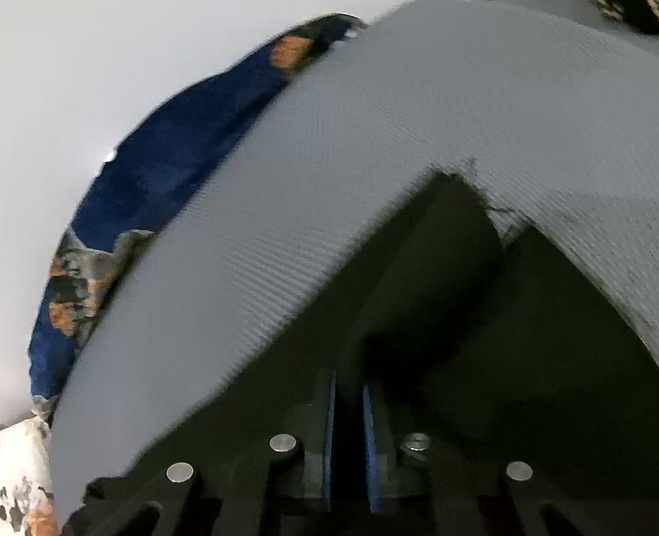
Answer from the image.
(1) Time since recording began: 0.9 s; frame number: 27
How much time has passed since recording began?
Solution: 0.9 s
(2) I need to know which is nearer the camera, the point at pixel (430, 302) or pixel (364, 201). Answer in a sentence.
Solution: The closer one is the point at pixel (430, 302).
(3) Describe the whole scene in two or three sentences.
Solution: A dark, folded piece of cloth with some loose threads lies on a grey, finely ribbed surface, with a black gripper at the bottom of the view. Along the left edge there is blue fabric with an orange and grey pattern, and some white patterned fabric below it. The area behind at the upper left is plain and pale.
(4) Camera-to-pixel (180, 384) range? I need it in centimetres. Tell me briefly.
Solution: 25.4 centimeters or so.
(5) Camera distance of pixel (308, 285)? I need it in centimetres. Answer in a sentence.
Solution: The camera is 21.0 centimeters from pixel (308, 285).
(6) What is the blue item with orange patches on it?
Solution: Patterned fabric
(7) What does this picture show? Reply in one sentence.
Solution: A gripper is positioned over a piece of very dark cloth lying on a grey textured surface, with patterned fabric at the left.
